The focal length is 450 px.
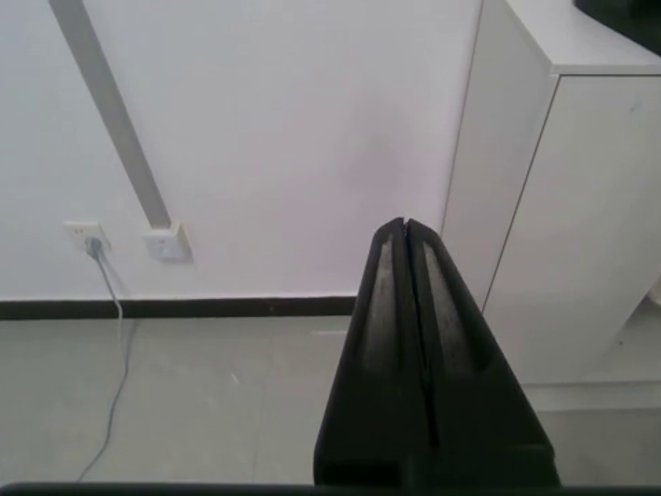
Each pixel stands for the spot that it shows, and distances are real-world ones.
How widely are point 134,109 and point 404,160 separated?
1.591 ft

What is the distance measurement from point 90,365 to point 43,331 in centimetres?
17.3

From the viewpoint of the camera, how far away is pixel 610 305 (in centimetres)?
70.4

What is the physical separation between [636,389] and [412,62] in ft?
3.06

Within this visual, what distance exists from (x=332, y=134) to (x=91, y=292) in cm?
73.8

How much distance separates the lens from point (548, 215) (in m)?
0.56

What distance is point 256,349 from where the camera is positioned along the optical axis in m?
1.12

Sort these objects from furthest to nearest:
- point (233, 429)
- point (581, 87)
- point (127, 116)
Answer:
1. point (233, 429)
2. point (127, 116)
3. point (581, 87)

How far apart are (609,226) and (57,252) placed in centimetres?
108.8

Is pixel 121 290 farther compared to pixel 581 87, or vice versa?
pixel 121 290

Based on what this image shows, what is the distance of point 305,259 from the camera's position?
105.0cm

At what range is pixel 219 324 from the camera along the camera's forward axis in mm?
1170

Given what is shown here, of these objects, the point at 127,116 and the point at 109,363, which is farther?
the point at 109,363

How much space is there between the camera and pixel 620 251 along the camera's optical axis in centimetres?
61.0

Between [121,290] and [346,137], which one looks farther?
[121,290]

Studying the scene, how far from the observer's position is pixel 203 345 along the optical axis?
1135 millimetres

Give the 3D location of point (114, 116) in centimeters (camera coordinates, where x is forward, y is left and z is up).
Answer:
(78.7, 36.6, 22.4)

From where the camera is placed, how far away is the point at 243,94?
0.77 metres

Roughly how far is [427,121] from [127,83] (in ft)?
1.67

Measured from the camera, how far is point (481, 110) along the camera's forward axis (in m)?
0.66

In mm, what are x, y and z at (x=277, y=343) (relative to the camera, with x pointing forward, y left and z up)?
(1133, 135, -241)

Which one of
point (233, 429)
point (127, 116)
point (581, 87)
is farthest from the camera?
point (233, 429)

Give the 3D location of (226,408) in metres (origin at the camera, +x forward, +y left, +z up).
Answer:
(1.033, 0.238, -0.367)
